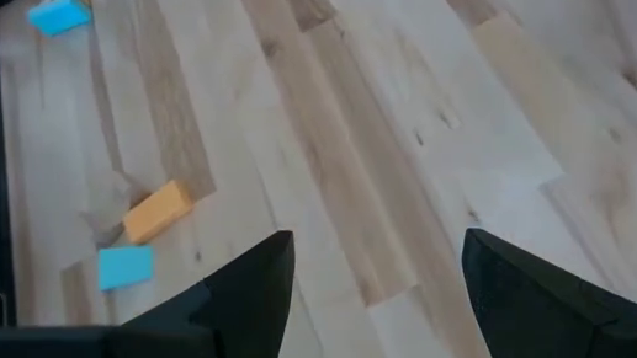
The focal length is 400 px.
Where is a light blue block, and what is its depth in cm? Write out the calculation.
Location: (128, 261)
Edges: (99, 268), (152, 268)
Apparent size = 152 - 99 = 53 px
True size ≈ 4.6 cm
Distance = focal length * true size / apparent size = 400 * 4.6 / 53 = 34.7 cm
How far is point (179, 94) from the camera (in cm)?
41.2
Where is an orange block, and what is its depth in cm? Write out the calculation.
Location: (158, 212)
Edges: (126, 234), (185, 192)
Apparent size = sqrt((185 - 126)^2 + (234 - 192)^2) = 72 px
True size ≈ 6.6 cm
Distance = focal length * true size / apparent size = 400 * 6.6 / 72 = 36.7 cm
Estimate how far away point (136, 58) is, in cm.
44.4
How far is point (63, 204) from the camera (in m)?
0.406
